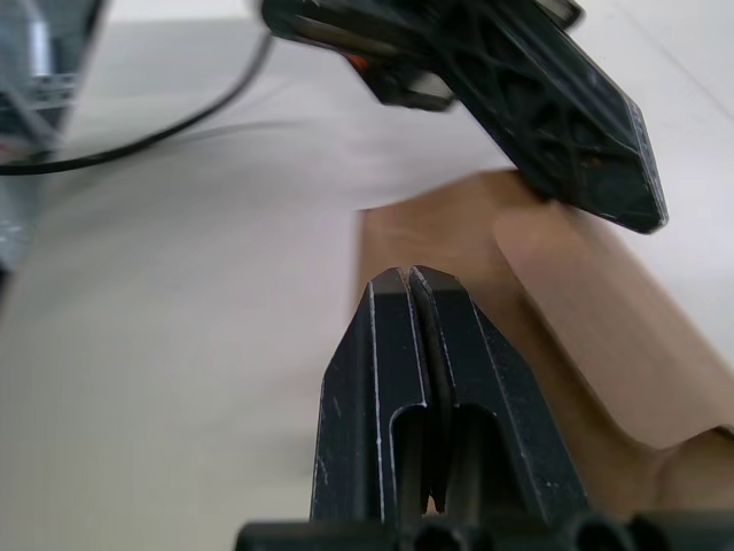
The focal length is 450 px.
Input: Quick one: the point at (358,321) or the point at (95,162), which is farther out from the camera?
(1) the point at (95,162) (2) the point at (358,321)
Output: (1) the point at (95,162)
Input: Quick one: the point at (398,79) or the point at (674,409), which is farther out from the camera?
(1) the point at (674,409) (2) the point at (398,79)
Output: (2) the point at (398,79)
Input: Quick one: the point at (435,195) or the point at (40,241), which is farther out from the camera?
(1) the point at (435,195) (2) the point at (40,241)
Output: (2) the point at (40,241)
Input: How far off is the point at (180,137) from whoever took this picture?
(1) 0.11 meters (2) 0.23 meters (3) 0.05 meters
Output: (2) 0.23 meters
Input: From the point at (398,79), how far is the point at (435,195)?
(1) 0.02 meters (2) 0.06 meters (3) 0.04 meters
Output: (3) 0.04 meters
